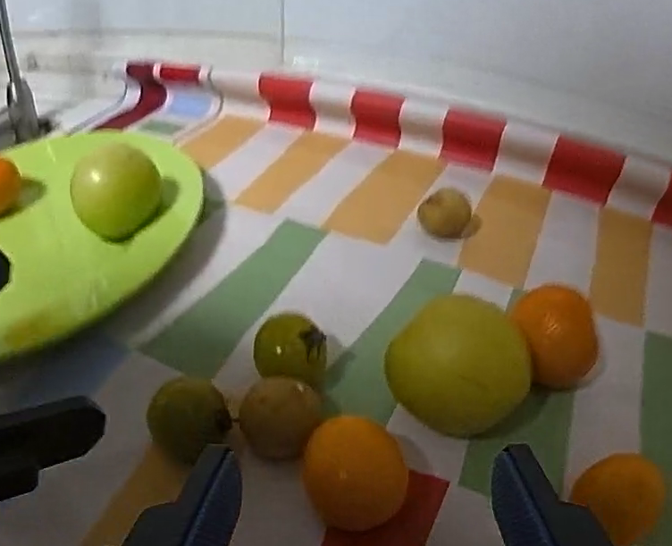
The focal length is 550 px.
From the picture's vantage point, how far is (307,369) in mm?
196

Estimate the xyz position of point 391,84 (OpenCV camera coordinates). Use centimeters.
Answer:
(3.7, -12.9, 36.0)

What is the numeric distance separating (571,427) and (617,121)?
21.3 cm

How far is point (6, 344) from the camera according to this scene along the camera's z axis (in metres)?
0.200

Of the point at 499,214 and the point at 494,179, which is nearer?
the point at 499,214

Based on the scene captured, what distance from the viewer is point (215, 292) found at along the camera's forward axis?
0.253 m

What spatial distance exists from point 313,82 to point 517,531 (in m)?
0.331

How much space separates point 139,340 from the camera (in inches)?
8.92

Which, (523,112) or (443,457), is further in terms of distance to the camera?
(523,112)

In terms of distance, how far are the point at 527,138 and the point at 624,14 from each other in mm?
101

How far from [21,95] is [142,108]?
0.114 meters

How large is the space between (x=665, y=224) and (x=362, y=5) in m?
0.246

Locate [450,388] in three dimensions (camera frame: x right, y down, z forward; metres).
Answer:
(0.037, 0.037, 0.170)

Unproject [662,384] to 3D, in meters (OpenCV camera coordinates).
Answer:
(0.143, 0.048, 0.208)

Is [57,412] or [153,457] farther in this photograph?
[153,457]

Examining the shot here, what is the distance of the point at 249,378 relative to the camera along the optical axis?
212mm

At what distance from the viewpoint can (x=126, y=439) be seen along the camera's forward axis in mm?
188

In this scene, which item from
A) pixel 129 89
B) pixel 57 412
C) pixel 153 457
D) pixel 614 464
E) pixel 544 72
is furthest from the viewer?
pixel 129 89

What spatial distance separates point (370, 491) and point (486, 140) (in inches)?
9.81

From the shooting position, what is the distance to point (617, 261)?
0.276m

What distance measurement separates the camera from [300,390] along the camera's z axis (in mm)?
182

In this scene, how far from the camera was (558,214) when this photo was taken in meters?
0.311

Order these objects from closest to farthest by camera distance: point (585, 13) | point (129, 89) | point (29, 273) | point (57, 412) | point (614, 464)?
1. point (57, 412)
2. point (614, 464)
3. point (29, 273)
4. point (585, 13)
5. point (129, 89)
